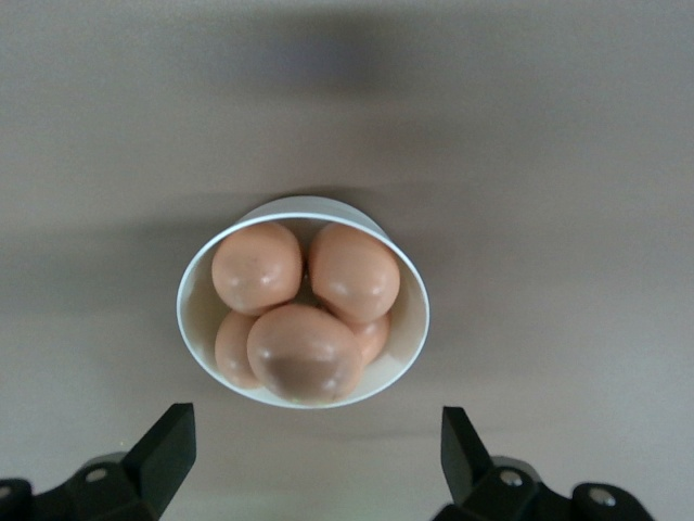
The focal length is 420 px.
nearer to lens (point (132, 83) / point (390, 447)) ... Point (132, 83)
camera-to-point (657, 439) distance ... 33.4 centimeters
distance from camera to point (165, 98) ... 18.7 centimeters
